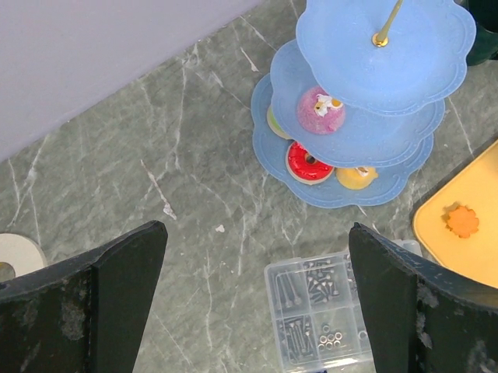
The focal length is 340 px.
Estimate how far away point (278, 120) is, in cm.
37.9
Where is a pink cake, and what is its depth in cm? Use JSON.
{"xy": [321, 110], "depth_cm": 35.9}
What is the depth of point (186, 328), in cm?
45.2
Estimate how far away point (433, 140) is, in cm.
49.8
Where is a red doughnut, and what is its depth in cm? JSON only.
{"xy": [310, 171], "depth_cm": 45.8}
